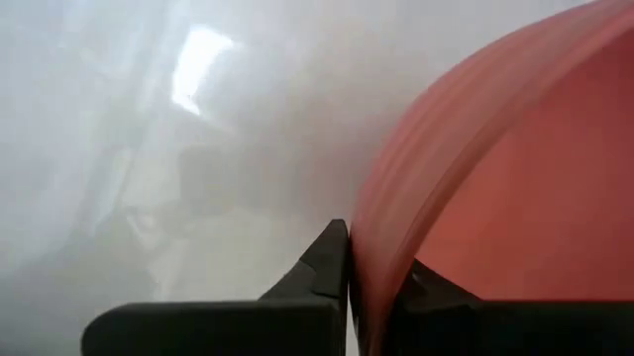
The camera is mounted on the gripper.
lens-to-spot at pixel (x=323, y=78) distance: 16.9 centimetres
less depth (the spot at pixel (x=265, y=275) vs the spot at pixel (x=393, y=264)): the spot at pixel (x=393, y=264)
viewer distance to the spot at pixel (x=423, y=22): 17.6 centimetres
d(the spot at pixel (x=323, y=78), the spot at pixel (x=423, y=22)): 6.5 centimetres
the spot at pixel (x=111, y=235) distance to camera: 15.6 centimetres
